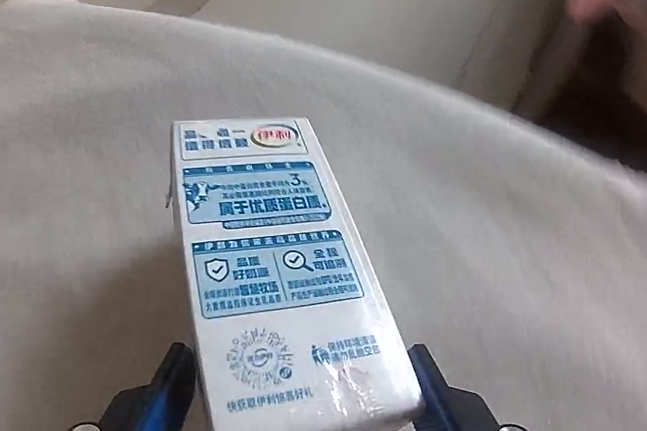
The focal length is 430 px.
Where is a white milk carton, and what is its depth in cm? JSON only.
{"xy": [305, 367], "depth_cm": 9.2}
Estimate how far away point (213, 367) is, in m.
0.089
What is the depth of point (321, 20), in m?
0.817
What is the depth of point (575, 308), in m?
0.152
